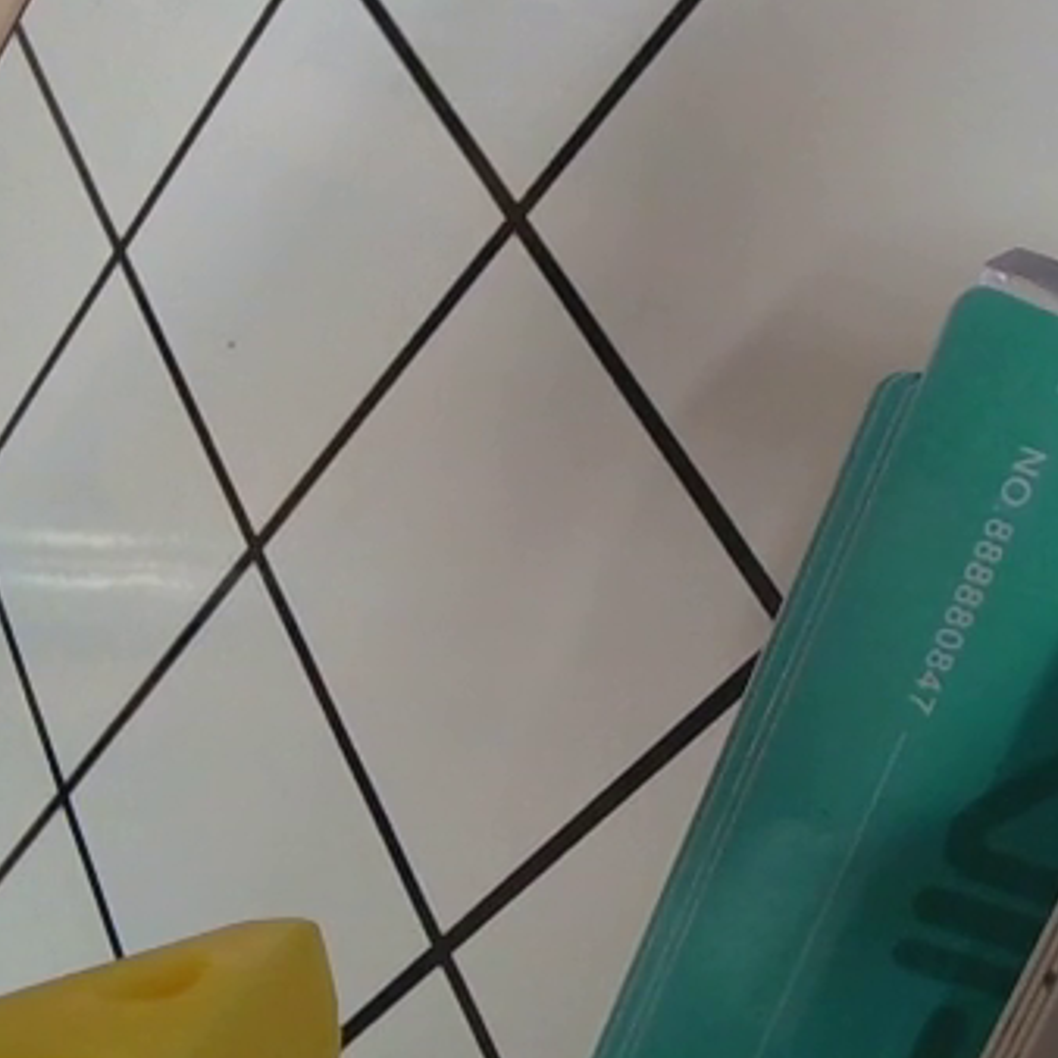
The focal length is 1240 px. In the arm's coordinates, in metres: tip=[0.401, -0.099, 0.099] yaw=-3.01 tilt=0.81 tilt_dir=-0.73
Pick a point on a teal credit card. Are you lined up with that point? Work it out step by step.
Teal credit card: pixel (965, 806)
Where the gripper would land, going straight down: (893, 921)
Gap right in the picture ≈ 0.008 m
Gap up in the picture ≈ 0.011 m
Picture right, in the arm's axes = (cos(yaw), sin(yaw)) = (cos(-3.01), sin(-3.01)) = (-0.991, -0.131)
Picture up, in the arm's axes = (-sin(yaw), cos(yaw)) = (0.131, -0.991)
Move = gap right · picture right + gap up · picture up = 0.008 · (-0.991, -0.131) + 0.011 · (0.131, -0.991) = (-0.006, -0.012) m
Target = tip + move = (0.401, -0.099) + (-0.006, -0.012) = (0.395, -0.111) m
Distance to move = √((-0.006)² + (-0.012)²) = 0.013 m
Lined up (within 0.02 m)? 0.013 < 0.02, so yes
